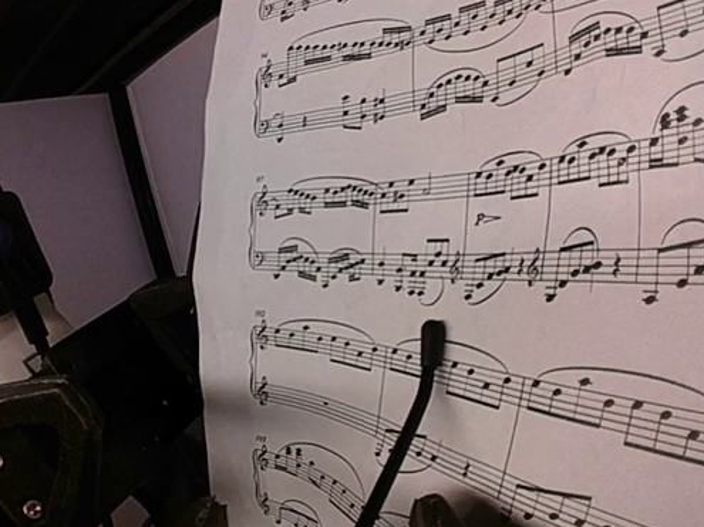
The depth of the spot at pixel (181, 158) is thirty-three inches.
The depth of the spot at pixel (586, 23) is three inches.
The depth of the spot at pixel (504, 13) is four inches.
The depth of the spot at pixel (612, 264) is three inches.
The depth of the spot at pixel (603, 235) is three inches.
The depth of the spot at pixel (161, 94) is thirty-two inches.
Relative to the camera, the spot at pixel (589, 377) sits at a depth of three inches.
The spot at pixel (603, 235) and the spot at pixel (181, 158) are thirty-four inches apart.
